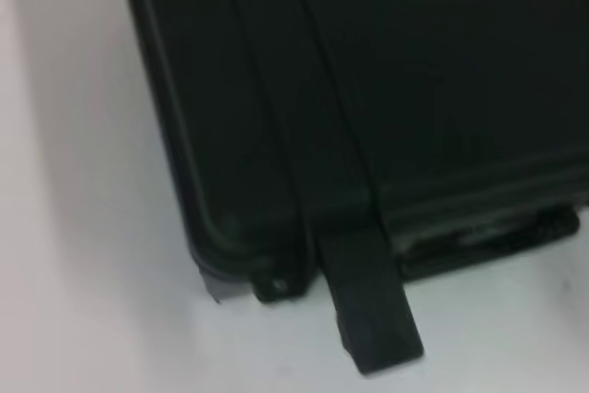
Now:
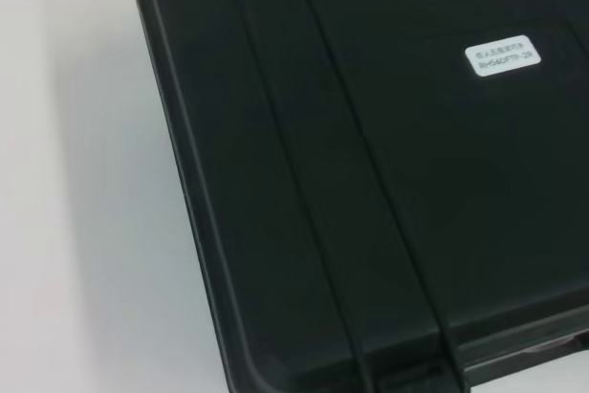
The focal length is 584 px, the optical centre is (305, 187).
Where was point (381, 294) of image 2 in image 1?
[325, 161]
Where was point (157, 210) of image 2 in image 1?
[114, 123]
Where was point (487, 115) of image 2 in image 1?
[425, 16]
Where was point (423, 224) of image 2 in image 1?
[364, 105]
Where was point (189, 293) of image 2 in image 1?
[146, 199]
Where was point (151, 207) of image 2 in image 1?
[109, 119]
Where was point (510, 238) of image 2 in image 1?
[440, 120]
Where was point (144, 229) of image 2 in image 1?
[102, 140]
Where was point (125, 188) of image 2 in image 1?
[83, 101]
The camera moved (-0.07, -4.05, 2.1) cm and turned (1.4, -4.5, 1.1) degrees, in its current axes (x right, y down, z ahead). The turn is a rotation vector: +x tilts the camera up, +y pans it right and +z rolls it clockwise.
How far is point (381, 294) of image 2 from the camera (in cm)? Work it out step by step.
Same point in image 1: (325, 161)
Lens distortion: small
Corrected for the turn = (325, 161) rotated by (-1.4, 4.5, -1.1) degrees = (371, 174)
Shift in y = 174 - 294 = -120 px
Pixels from centre = 174 - 187 = -13 px
Depth = (focal length × move down - pixels from centre × move ahead) / shift = (584 × (-4.05) - (-13) × 2.1) / (-120) = (-2365.2 - (-27.3)) / (-120) = -2337.9 / (-120) = 19.5 cm
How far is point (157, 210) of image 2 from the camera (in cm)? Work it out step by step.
Same point in image 1: (114, 123)
Lens distortion: small
Corrected for the turn = (114, 123) rotated by (-1.4, 4.5, -1.1) degrees = (163, 142)
Shift in y = 142 - 210 = -68 px
Pixels from centre = 142 - 187 = -45 px
Depth = (focal length × move down - pixels from centre × move ahead) / shift = (584 × (-4.05) - (-45) × 2.1) / (-68) = (-2365.2 - (-94.5)) / (-68) = -2270.7 / (-68) = 33.4 cm
